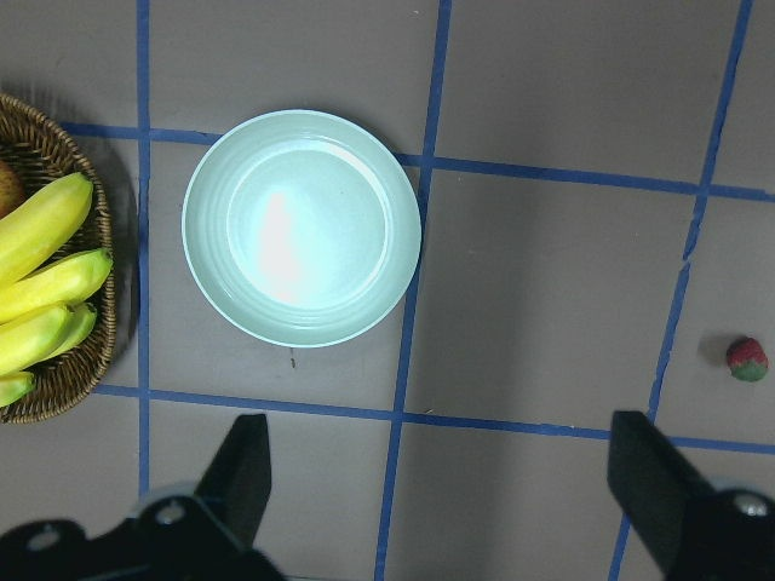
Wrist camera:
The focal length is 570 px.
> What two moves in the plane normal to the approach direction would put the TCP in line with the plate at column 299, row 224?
4.0 inches left / 1.0 inches up
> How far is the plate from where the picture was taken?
18.8 inches
